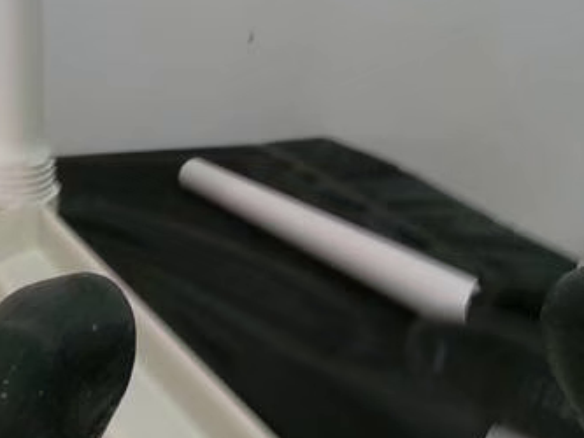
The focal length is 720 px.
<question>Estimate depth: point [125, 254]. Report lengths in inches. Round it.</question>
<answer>That's 17 in.</answer>
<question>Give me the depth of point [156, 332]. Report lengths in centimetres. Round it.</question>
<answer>It's roughly 35 cm from the lens.</answer>
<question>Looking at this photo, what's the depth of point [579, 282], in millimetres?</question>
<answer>Roughly 97 mm from the viewpoint.</answer>
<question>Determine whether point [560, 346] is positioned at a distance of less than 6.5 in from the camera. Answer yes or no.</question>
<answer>yes</answer>
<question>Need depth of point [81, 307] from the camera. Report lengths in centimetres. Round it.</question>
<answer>I'd estimate 9 cm.</answer>
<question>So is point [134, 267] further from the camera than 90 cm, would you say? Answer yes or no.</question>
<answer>no</answer>
